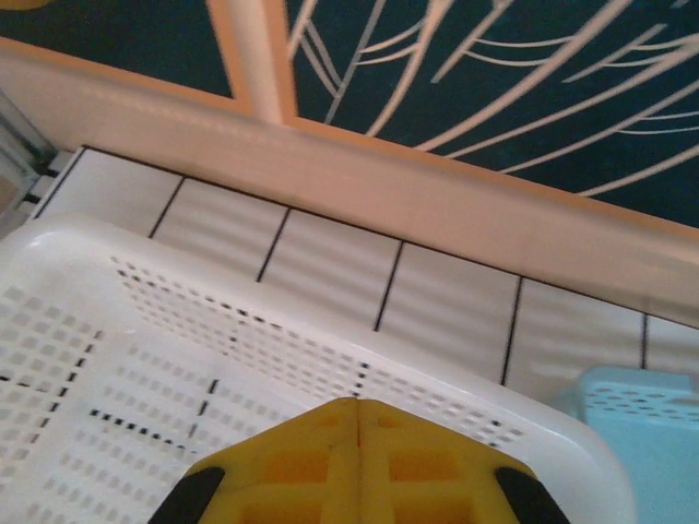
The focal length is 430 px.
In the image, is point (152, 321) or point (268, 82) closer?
point (268, 82)

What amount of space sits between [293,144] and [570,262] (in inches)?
8.32

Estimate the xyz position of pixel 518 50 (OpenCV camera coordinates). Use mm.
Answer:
(73, -92, 184)

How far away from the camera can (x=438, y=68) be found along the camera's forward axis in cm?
20.4

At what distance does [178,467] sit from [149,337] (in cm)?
9.3

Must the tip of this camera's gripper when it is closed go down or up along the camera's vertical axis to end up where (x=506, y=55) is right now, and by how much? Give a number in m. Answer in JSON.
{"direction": "up", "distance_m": 0.126}

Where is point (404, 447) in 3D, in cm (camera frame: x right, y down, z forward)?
(0.9, 3.0, 7.1)

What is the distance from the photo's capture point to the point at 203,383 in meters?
0.30

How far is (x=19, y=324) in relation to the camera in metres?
0.25

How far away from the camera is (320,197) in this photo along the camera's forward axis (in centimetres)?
33.8

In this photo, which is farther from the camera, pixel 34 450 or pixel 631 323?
pixel 631 323

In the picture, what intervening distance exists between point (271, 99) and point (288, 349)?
0.494 feet

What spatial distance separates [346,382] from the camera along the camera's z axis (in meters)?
0.26

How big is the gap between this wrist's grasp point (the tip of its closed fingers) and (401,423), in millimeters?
19

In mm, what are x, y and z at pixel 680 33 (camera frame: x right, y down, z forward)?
(123, -85, 158)

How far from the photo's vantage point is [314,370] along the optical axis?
26.2 cm

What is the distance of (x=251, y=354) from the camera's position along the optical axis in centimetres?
28.2

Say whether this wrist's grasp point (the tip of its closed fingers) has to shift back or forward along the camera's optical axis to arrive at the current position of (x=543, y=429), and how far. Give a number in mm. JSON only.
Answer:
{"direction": "forward", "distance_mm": 112}

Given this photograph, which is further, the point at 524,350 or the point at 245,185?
the point at 245,185

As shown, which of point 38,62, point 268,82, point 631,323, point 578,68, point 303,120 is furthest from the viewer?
point 631,323

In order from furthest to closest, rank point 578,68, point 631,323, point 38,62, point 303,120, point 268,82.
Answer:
point 631,323 > point 38,62 > point 303,120 > point 268,82 > point 578,68

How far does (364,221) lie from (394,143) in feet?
0.32

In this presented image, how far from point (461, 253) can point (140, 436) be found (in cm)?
26.8

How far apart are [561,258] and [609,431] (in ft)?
0.41

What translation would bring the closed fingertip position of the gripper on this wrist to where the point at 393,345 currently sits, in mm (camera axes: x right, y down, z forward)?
(22, 7, 128)

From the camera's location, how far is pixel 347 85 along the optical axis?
9.14 inches

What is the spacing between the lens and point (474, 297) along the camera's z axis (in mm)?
340
